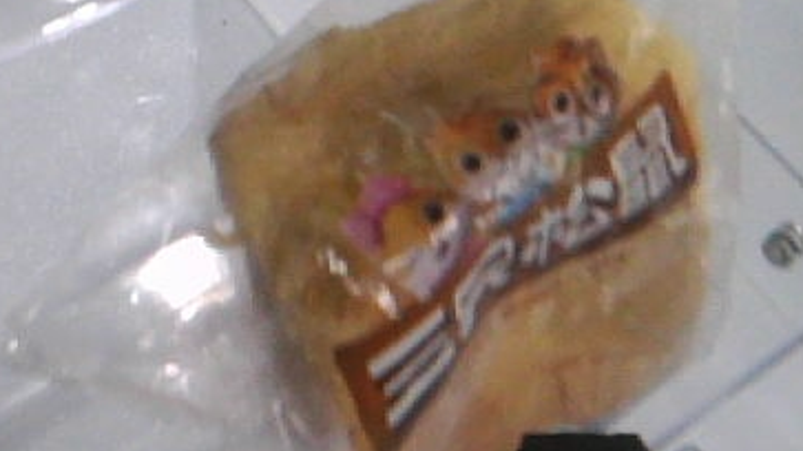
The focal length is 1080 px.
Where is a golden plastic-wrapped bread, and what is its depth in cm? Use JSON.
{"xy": [463, 189], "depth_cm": 14.3}
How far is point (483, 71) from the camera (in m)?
0.148
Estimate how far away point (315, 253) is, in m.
0.144
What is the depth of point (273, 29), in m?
0.375
